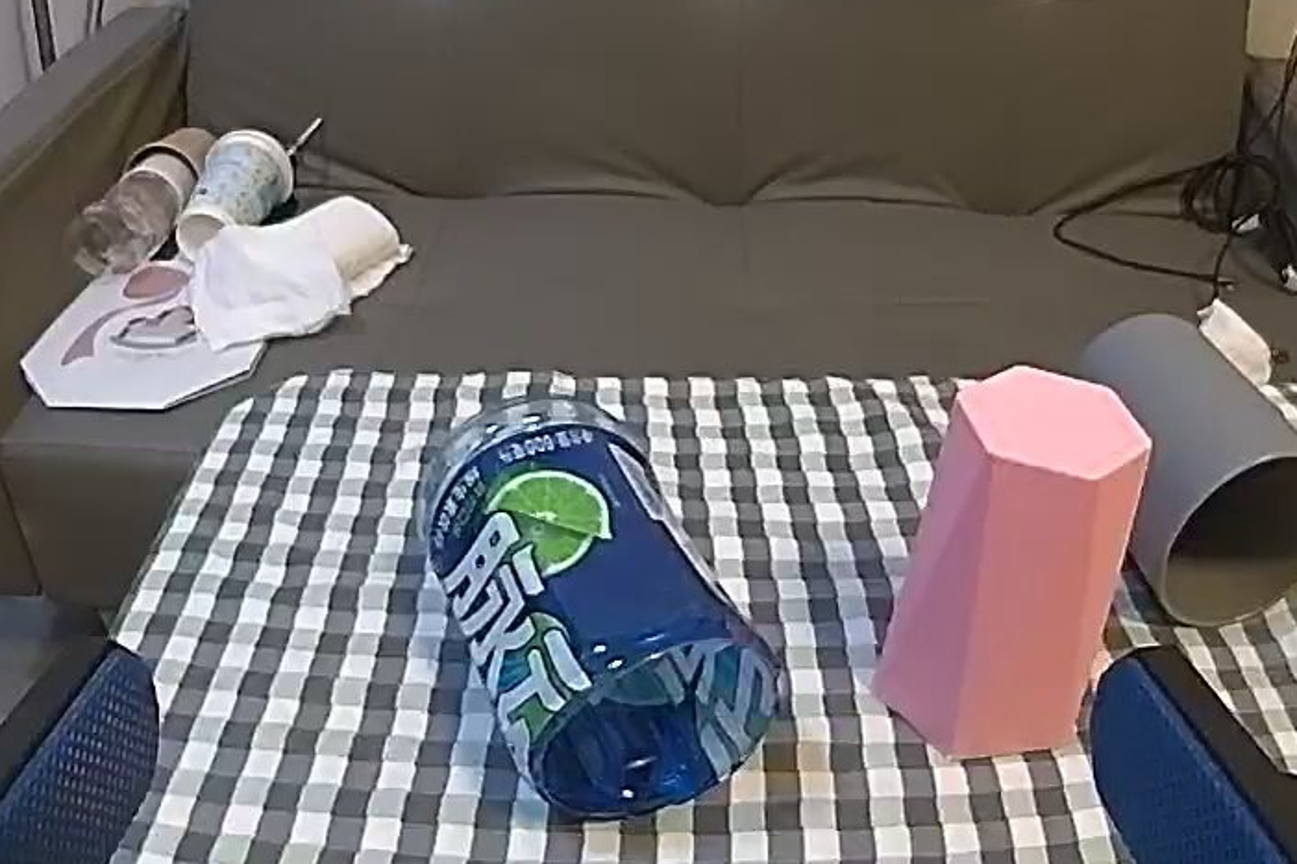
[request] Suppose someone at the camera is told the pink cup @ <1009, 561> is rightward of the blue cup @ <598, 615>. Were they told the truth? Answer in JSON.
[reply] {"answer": "yes"}
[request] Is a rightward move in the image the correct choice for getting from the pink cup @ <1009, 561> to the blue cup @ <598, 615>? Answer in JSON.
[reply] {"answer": "no"}
